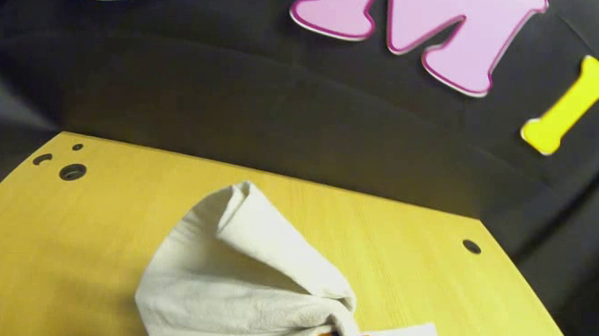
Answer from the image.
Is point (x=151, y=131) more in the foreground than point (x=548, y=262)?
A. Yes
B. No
A
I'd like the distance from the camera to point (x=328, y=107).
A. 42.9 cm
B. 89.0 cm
A
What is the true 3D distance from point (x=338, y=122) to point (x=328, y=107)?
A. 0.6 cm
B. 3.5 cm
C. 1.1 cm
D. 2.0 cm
B
